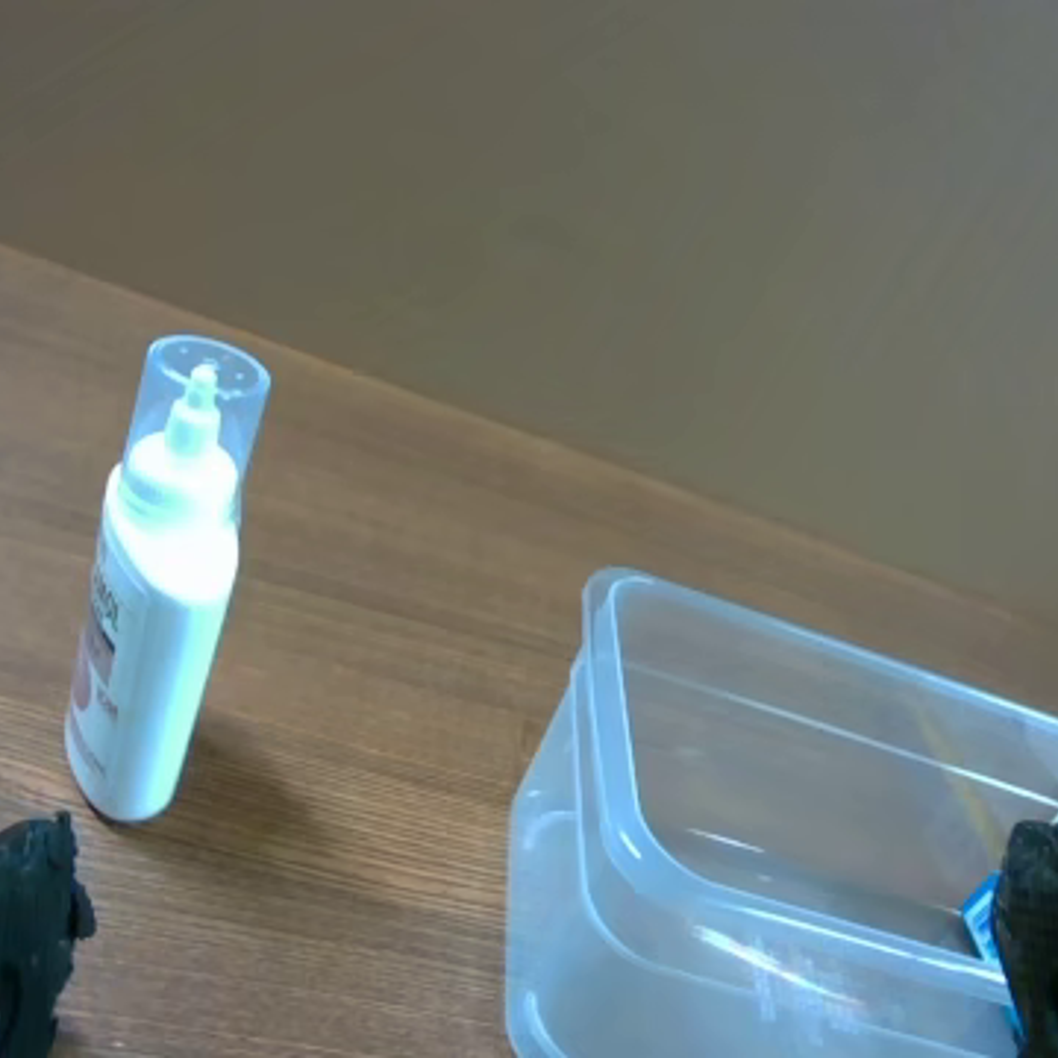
> Compared to 2.2 inches, is the small white bottle at [166, 568] wider? (yes/no)
No
> Estimate the camera's range to the small white bottle at [166, 568]. Use inches.
9.3 inches
